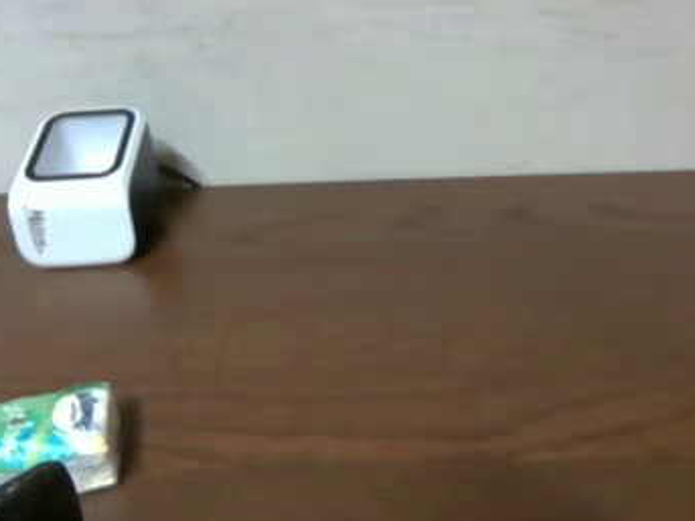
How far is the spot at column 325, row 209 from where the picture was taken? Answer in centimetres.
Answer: 56.6
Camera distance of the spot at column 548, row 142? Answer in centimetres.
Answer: 58.3
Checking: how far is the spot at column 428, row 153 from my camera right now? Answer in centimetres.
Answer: 59.6
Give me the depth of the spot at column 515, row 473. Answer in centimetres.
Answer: 29.8
